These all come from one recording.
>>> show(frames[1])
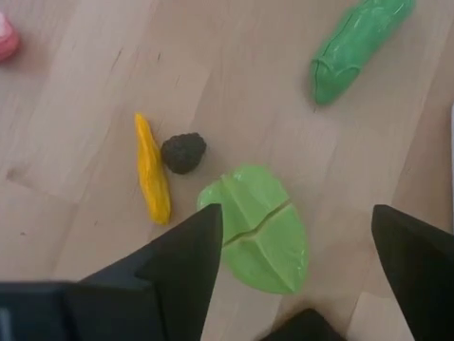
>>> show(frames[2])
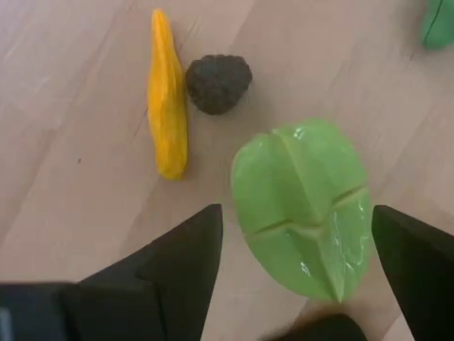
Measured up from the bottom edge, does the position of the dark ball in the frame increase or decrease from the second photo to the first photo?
decrease
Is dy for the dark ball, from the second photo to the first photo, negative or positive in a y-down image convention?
positive
